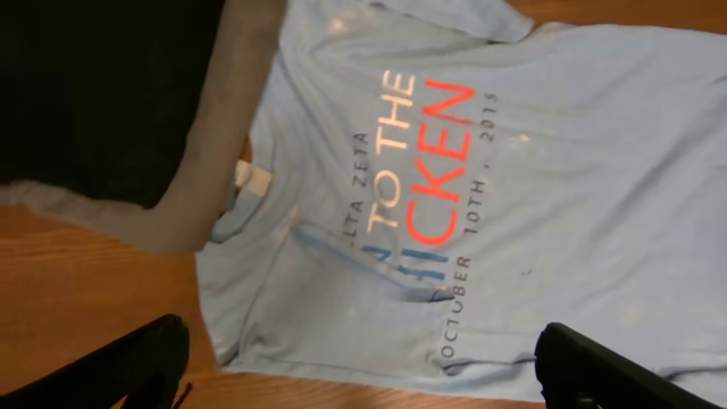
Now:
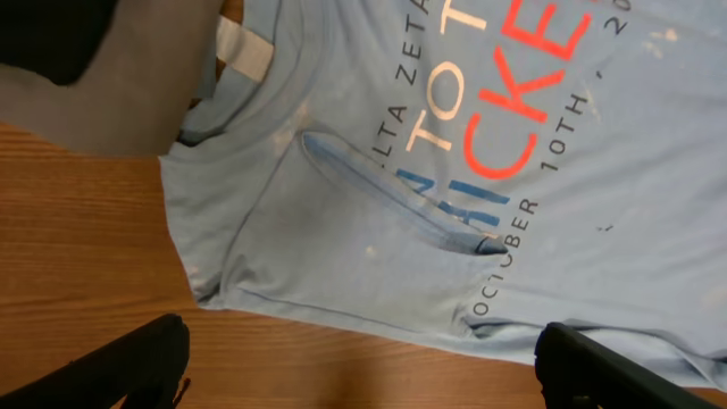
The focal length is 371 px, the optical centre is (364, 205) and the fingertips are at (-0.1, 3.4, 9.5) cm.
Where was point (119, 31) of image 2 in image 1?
[181, 175]
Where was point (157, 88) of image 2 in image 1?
[200, 205]
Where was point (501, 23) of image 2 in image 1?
[416, 143]
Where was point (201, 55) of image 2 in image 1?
[226, 183]
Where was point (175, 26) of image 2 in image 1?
[212, 169]
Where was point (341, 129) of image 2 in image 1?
[320, 221]
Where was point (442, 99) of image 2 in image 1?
[386, 193]
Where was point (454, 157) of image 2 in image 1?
[401, 232]
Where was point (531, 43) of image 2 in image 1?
[437, 153]
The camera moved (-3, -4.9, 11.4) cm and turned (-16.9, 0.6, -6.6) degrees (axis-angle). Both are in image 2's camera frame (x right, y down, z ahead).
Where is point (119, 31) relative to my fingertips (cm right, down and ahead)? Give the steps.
Match in image 1: (181, 175)
Lens distortion: small
Corrected for the turn = (181, 175) rotated by (16.9, -0.6, 6.6) degrees = (173, 35)
Parallax in x = 173 − 119 = 54 px
Pixels from centre = 173 − 364 = -191 px
Depth = (focal length × move right − pixels from centre × move ahead) / parallax = (371 × (-3) − (-191) × 11.4) / 54 = (-1113 − (-2177.4)) / 54 = 1064.4 / 54 = 19.7 cm
Right of the camera ≈ -13.2 cm
Down from the camera ≈ -9.5 cm
From the fingertips = (right, down, depth) − fingertips = (-13.2, -9.5, 19.7) − (-0.1, 3.4, 9.5) = (-13.1, -12.9, 10.2) cm
Between the fingers? no
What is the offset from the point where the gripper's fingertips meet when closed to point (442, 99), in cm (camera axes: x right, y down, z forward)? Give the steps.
Match in image 1: (386, 193)
Lens distortion: small
Corrected for the turn = (386, 193) rotated by (16.9, -0.6, 6.6) degrees = (391, 82)
Parallax in x = 391 − 442 = -51 px
Pixels from centre = 391 − 364 = 27 px
Depth = (focal length × move right − pixels from centre × move ahead) / parallax = (371 × (-3) − 27 × 11.4) / (-51) = (-1113 − 307.8) / (-51) = -1420.8 / (-51) = 27.9 cm
Right of the camera = (x − centre x) × depth / focal length = (442 − 364) × 27.9 / 371 = 5.9 cm
Down from the camera = (y − centre y) × depth / focal length = (99 − 205) × 27.9 / 371 = -8.0 cm
From the fingertips = (right, down, depth) − fingertips = (5.9, -8.0, 27.9) − (-0.1, 3.4, 9.5) = (6.0, -11.4, 18.4) cm
Between the fingers? no
